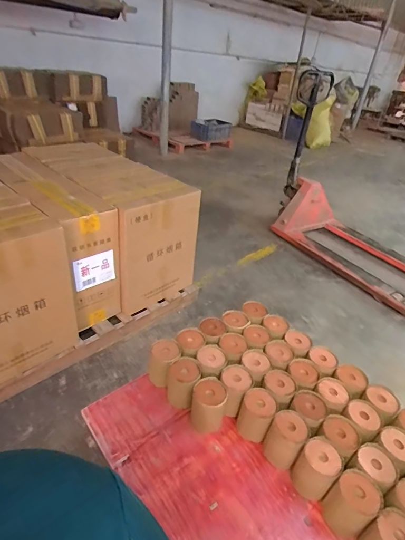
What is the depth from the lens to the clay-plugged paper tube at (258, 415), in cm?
81.9
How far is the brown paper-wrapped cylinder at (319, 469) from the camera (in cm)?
72.9
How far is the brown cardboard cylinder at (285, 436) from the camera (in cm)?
77.6
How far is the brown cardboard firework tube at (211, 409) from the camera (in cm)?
82.5
